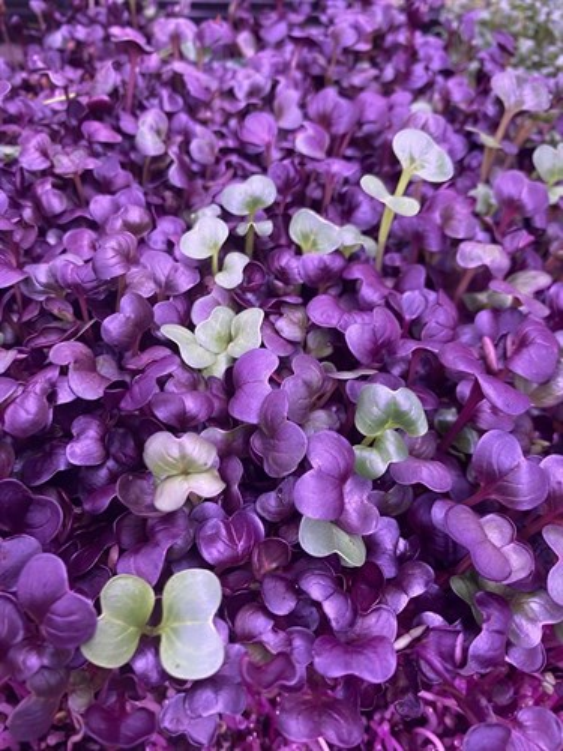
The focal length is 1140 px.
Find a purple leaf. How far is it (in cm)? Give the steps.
Pixel: (278, 437)
Edge pixels: (272, 392), (284, 476)
Apparent size = sqrt((284 - 272)^2 + (476 - 392)^2) = 85 px
True size: about 1.2 cm
Distance = focal length * true size / apparent size = 1140 * 1.2 / 85 = 16.1 cm
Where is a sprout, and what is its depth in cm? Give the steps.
Pixel: (173, 628)
Edge pixels: (98, 624), (212, 624)
Apparent size = 212 - 98 = 114 px
True size: about 1.5 cm
Distance = focal length * true size / apparent size = 1140 * 1.5 / 114 = 15.0 cm
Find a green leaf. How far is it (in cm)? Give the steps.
Pixel: (191, 625)
Edge pixels: (189, 679), (191, 570)
Apparent size = sqrt((191 - 189)^2 + (679 - 570)^2) = 109 px
True size: about 1.4 cm
Distance = focal length * true size / apparent size = 1140 * 1.4 / 109 = 14.6 cm
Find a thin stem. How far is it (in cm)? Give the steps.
Pixel: (389, 218)
Edge pixels: (376, 268), (406, 170)
Apparent size = sqrt((406 - 376)^2 + (268 - 170)^2) = 102 px
True size: about 1.8 cm
Distance = focal length * true size / apparent size = 1140 * 1.8 / 102 = 20.1 cm
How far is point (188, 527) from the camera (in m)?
0.16
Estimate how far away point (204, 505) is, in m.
0.16
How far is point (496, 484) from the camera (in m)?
0.16
